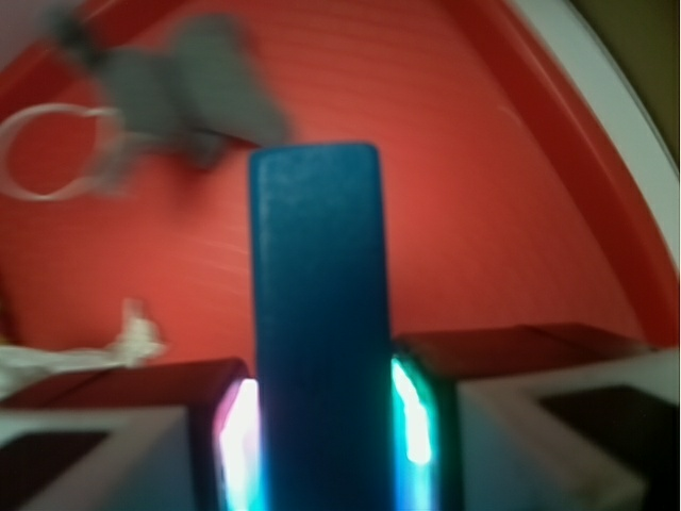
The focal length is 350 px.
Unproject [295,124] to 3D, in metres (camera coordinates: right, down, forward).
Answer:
(-0.012, -0.060, 0.153)

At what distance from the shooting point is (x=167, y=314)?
15.5 centimetres

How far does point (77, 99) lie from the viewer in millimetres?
158

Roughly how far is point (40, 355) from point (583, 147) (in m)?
0.25

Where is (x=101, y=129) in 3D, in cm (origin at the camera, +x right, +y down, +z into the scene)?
(-10.4, -6.1, 15.7)

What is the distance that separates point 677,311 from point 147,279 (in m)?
0.23

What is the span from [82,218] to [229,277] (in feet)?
0.25

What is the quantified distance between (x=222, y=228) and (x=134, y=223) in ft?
0.14

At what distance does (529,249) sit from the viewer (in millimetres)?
150

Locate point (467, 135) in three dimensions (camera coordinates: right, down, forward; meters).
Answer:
(0.063, -0.055, 0.152)

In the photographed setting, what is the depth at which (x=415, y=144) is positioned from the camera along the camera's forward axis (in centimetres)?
15.3

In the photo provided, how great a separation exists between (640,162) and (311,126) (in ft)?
0.50

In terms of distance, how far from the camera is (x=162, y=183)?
0.16 meters

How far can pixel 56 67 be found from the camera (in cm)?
15.3

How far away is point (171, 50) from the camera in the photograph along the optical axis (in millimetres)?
152

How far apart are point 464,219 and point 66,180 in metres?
0.18

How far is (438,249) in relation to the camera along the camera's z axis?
0.15 meters

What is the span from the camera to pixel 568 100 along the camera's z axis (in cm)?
13.3
